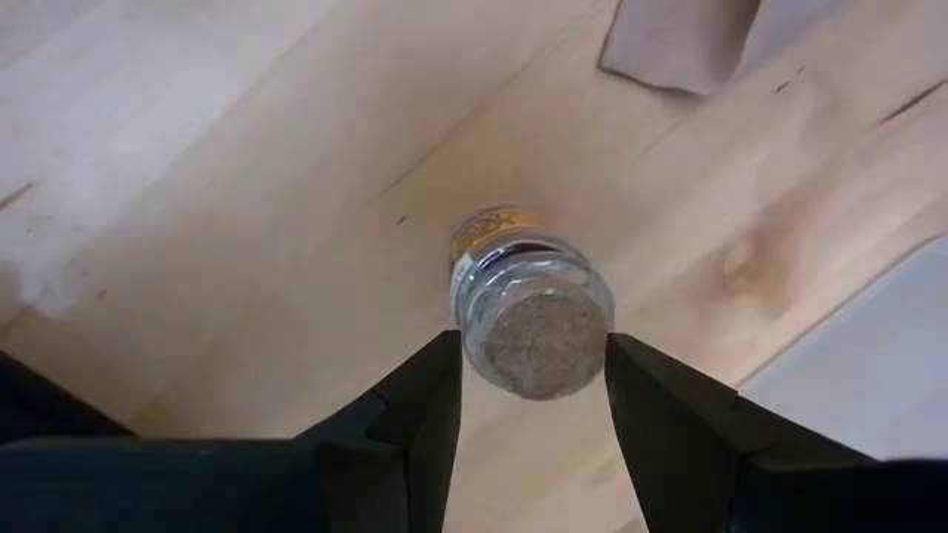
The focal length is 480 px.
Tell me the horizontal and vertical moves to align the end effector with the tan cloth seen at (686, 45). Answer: Right: 5.2 cm and up: 7.0 cm
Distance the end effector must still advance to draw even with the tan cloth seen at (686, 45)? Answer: 6.0 cm
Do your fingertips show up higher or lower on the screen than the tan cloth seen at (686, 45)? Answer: Lower
